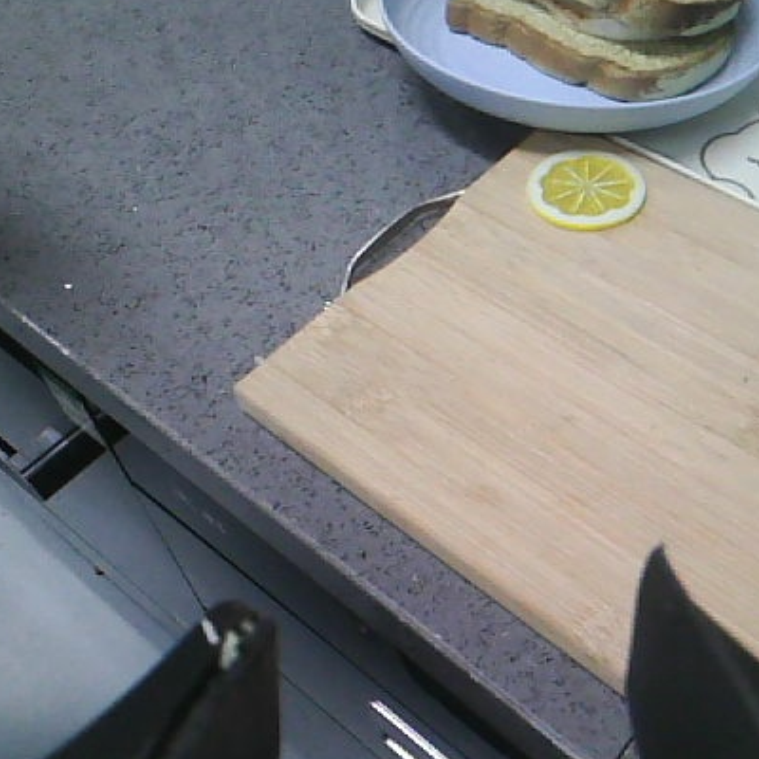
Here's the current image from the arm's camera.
Q: Compute the lateral displacement of the lemon at x=583, y=190 from the center of the fingertips. Give it in millimetres. No need to be exact.
A: right: 71
Q: how far from the bread at x=613, y=6 are the gripper tips right now
Give it in millimetres. No need to be exact. Digits only.
A: 449
Q: What up/down adjustment of the end effector, in its own frame, centers it on the lemon at x=583, y=190? Give it in millimetres. No need to be exact.
A: up: 8
